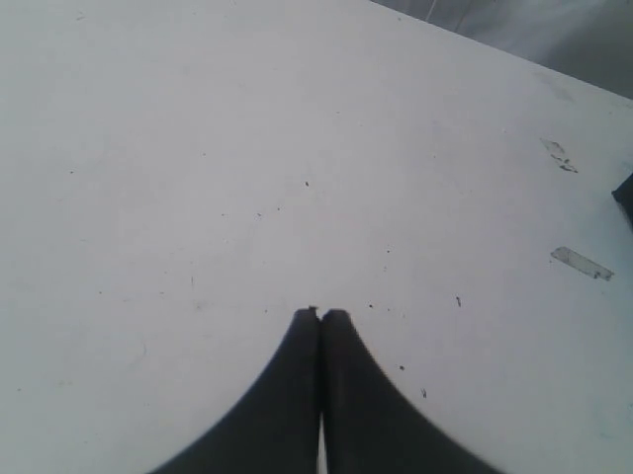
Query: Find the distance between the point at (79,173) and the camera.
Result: 30.4 centimeters
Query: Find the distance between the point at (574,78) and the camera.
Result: 71.7 centimeters
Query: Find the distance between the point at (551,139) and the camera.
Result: 54.4 centimeters
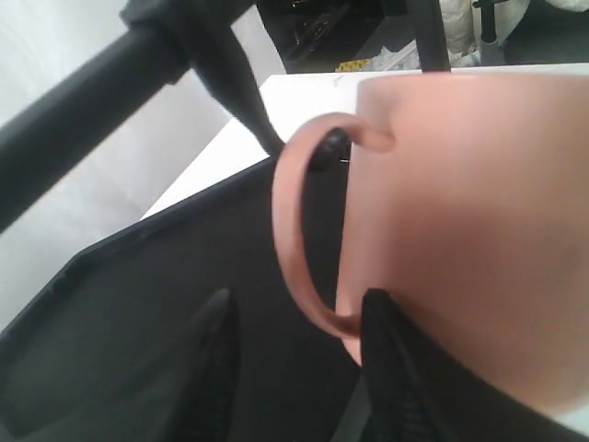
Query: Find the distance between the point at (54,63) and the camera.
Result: 56.1 centimeters
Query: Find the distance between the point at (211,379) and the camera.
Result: 7.5 centimeters
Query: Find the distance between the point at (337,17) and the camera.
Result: 243.5 centimeters
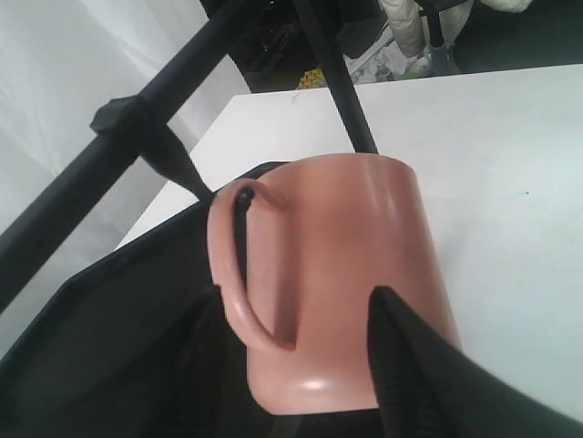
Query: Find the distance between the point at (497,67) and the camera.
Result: 110.2 centimeters
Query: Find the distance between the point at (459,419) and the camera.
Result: 6.3 centimeters
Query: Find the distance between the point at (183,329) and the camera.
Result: 9.3 centimeters
